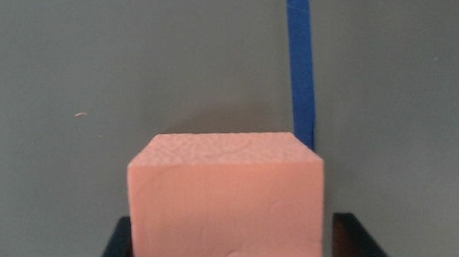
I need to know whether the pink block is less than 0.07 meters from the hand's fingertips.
Yep.
